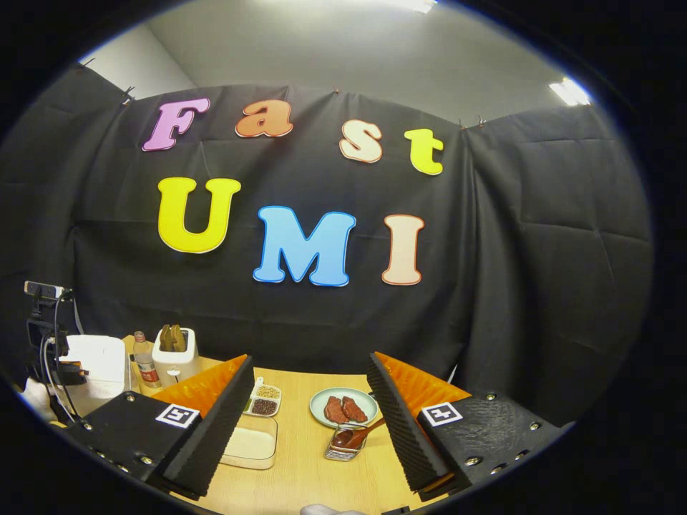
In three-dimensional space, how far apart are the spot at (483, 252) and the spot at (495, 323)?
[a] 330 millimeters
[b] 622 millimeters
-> [a]
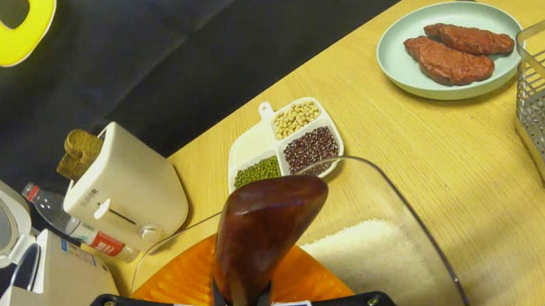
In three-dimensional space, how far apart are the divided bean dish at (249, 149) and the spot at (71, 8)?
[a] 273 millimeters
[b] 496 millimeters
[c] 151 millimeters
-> [b]
